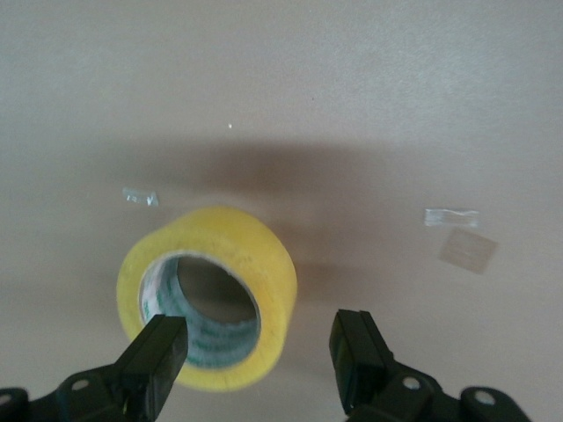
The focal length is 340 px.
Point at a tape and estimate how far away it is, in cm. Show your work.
Position in the image: (231, 355)
Endpoints: (147, 235), (279, 355)
Size in pixels = sqrt((279 - 147)**2 + (355 - 235)**2) = 178 px
Real size ~ 10.7 cm
Distance = focal length * real size / size in pixels = 340 * 10.7 / 178 = 20.4 cm
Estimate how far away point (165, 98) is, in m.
0.223
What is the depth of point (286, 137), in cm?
21.6
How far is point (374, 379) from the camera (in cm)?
11.8
